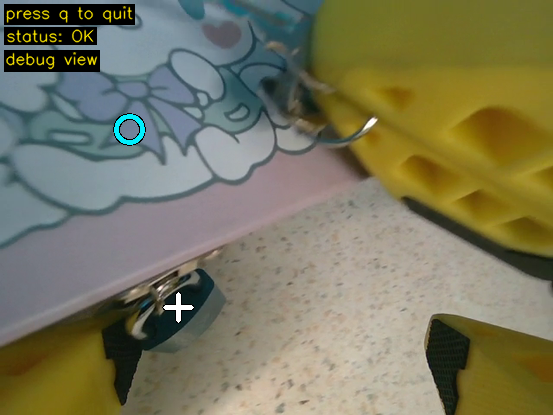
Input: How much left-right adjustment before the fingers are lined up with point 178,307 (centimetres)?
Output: 2.9 left
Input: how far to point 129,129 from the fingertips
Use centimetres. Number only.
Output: 6.7
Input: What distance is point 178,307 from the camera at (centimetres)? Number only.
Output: 9.4
